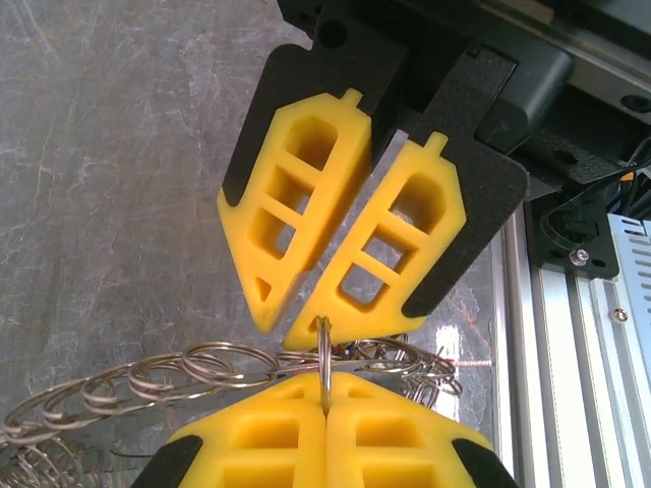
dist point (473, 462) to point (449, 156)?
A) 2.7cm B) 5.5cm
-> B) 5.5cm
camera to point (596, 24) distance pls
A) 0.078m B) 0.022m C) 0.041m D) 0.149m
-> A) 0.078m
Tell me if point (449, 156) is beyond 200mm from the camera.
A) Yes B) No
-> B) No
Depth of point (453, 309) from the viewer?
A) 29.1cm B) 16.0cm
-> A) 29.1cm
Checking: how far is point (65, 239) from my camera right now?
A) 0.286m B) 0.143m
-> A) 0.286m
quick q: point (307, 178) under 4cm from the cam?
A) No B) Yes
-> A) No
